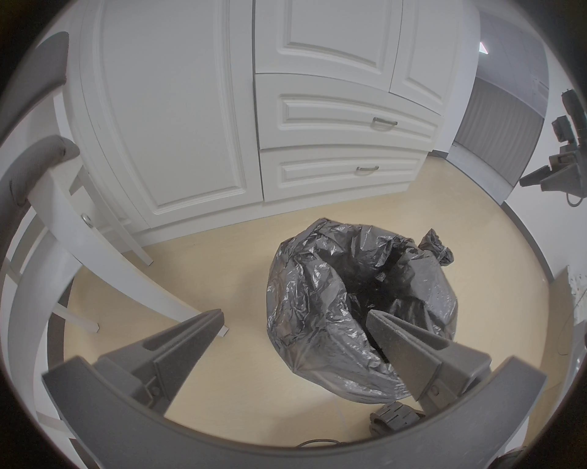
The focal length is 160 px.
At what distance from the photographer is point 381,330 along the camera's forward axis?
0.07m

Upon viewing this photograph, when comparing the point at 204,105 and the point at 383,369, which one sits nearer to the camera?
the point at 383,369

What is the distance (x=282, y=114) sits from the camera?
1.058ft

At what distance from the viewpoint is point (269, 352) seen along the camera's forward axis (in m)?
0.31

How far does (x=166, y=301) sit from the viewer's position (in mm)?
152

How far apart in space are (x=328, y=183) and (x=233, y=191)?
0.33 metres

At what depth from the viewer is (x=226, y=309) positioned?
370 millimetres

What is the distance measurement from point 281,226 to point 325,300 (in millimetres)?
433

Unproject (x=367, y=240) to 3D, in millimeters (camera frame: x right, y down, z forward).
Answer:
(118, 8, 233)

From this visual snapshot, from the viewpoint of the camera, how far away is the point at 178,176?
35.0 centimetres

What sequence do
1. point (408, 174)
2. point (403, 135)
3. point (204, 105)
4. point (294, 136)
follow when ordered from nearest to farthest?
point (204, 105) → point (294, 136) → point (403, 135) → point (408, 174)

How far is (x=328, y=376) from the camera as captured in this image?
4.30 inches

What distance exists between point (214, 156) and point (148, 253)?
43.8 centimetres

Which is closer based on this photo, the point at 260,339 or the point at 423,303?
the point at 423,303

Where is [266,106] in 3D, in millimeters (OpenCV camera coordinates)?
(-59, -292, 297)

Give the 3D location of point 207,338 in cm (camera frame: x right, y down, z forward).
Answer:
(-4.6, 5.7, 7.1)

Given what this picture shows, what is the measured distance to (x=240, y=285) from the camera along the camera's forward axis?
16.31 inches

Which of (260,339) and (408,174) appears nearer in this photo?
(260,339)

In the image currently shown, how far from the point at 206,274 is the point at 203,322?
16.52 inches

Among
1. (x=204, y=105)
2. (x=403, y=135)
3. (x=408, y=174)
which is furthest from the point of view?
(x=408, y=174)

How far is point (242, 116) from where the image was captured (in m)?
0.30

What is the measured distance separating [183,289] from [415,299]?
0.53 meters

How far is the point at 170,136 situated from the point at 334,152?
454mm
